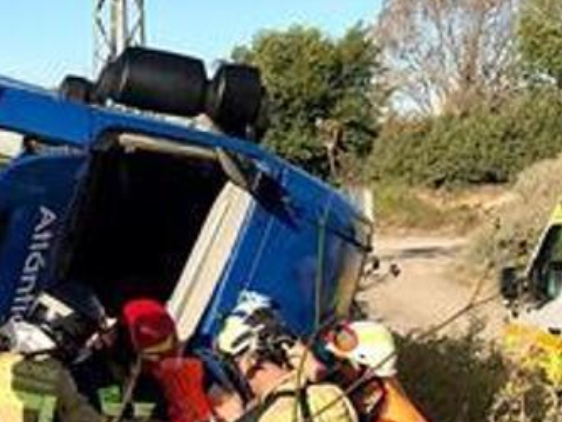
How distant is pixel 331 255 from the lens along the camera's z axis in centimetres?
644

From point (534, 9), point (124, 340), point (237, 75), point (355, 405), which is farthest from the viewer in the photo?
point (534, 9)

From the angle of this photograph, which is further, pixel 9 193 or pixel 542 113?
pixel 542 113

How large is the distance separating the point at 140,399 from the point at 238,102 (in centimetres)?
175

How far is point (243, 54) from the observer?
1909 inches

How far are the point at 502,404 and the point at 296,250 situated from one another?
8.62 ft

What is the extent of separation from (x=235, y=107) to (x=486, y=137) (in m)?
36.3

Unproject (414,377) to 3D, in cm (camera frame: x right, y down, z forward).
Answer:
(82, 102, 884)

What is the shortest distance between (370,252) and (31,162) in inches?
86.6

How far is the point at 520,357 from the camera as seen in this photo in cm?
1104

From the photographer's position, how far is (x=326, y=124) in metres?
3.30

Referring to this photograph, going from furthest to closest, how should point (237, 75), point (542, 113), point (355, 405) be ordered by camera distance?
point (542, 113), point (237, 75), point (355, 405)

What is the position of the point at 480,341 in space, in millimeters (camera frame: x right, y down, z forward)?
(1501, 986, 10870)

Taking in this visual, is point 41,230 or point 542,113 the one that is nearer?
point 41,230

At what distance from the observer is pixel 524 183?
27996mm

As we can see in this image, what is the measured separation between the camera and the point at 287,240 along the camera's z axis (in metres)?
6.12

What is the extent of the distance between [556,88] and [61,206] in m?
48.8

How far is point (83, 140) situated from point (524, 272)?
6.93 metres

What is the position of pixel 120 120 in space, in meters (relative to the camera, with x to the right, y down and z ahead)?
(-0.61, -0.34, 5.52)

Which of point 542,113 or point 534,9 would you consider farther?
point 534,9

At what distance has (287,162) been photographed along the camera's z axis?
21.1 feet

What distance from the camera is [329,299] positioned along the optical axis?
20.5 feet

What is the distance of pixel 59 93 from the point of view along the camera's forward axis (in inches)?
243
